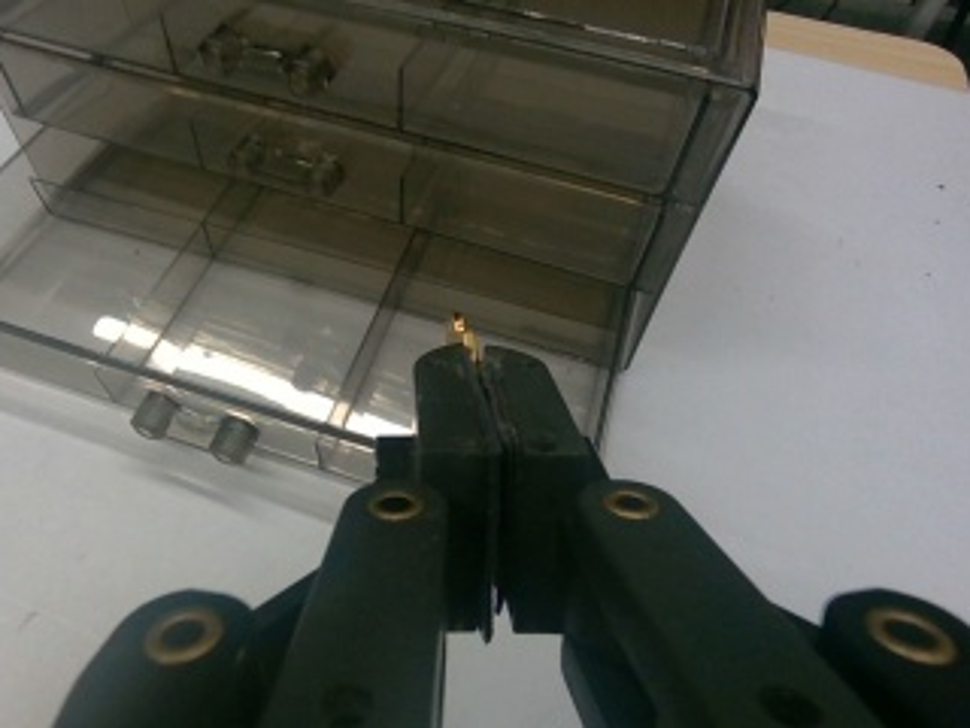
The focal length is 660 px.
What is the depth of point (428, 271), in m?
0.24
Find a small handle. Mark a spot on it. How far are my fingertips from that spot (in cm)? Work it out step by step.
Where the fingertips would meet: pixel (468, 414), depth ≈ 11.2 cm
Small handle: pixel (228, 50), depth ≈ 17.2 cm
Forward = object depth - fingertip depth = 17.2 - 11.2 = 6.0 cm
Right of the fingertips ≈ -5.8 cm
Down from the fingertips ≈ -9.1 cm
Distance = √(forward² + right² + down²) = √(6.0² + (-5.8)² + (-9.1)²) = 12.3 cm
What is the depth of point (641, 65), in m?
0.14
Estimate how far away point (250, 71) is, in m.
0.18
